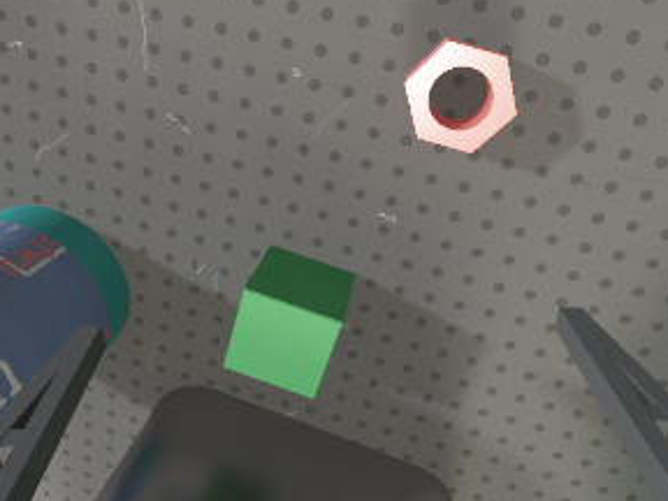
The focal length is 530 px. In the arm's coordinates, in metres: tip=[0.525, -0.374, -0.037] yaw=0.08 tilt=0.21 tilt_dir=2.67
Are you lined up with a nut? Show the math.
Nut: at (469, 126)
Going straight down, the gripper lands at: (363, 213)
Offset right in the image ≈ 0.031 m
Offset up in the image ≈ 0.031 m
Image right, in the arm's axes = (cos(yaw), sin(yaw)) = (cos(0.08), sin(0.08)) = (0.997, 0.080)
Image up, in the arm's axes = (-sin(yaw), cos(yaw)) = (-0.080, 0.997)
Move = offset right × image right + offset up × image up = 0.031 × (0.997, 0.080) + 0.031 × (-0.080, 0.997) = (0.028, 0.033) m
Goal = tip + move = (0.525, -0.374) + (0.028, 0.033) = (0.553, -0.341) m
Distance to move = √(0.028² + 0.033²) = 0.043 m
Lined up (within 0.02 m)? 0.043 ≥ 0.02, so no
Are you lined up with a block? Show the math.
Block: at (288, 321)
Going straight down, the gripper lands at: (363, 213)
Offset right in the image ≈ -0.018 m
Offset up in the image ≈ -0.022 m
Image right, in the arm's axes = (cos(yaw), sin(yaw)) = (cos(0.08), sin(0.08)) = (0.997, 0.080)
Image up, in the arm's axes = (-sin(yaw), cos(yaw)) = (-0.080, 0.997)
Move = offset right × image right + offset up × image up = -0.018 × (0.997, 0.080) + (-0.022) × (-0.080, 0.997) = (-0.016, -0.023) m
Goal = tip + move = (0.525, -0.374) + (-0.016, -0.023) = (0.509, -0.397) m
Distance to move = √((-0.016)² + (-0.023)²) = 0.028 m
Lined up (within 0.02 m)? 0.028 ≥ 0.02, so no
